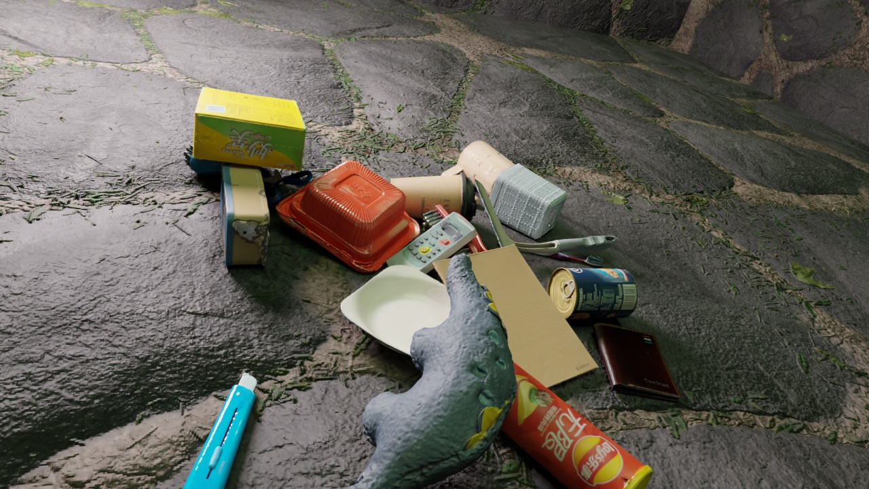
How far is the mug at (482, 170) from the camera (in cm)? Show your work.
Opposite edges: (441, 174), (513, 164)
Real size parallel to the image plane: about 14.0 cm
Size in the image = sqrt((513 - 441)^2 + (174 - 164)^2) = 73 px
Focal length: about 620 px
Depth = focal length * real size / size in the image = 620 * 14.0 / 73 = 118.9 cm
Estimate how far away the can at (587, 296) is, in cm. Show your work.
Opposite edges: (548, 293), (637, 293)
Real size parallel to the image plane: about 13.1 cm
Size in the image = 637 - 548 = 89 px
Depth = focal length * real size / size in the image = 620 * 13.1 / 89 = 91.3 cm
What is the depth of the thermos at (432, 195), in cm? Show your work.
Opposite edges: (390, 180), (475, 214)
Real size parallel to the image plane: about 15.5 cm
Size in the image = sqrt((475 - 390)^2 + (214 - 180)^2) = 92 px
Depth = focal length * real size / size in the image = 620 * 15.5 / 92 = 104.5 cm
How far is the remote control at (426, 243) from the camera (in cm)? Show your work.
Opposite edges: (388, 265), (460, 214)
Real size parallel to the image plane: about 12.9 cm
Size in the image = sqrt((460 - 388)^2 + (265 - 214)^2) = 88 px
Depth = focal length * real size / size in the image = 620 * 12.9 / 88 = 90.9 cm
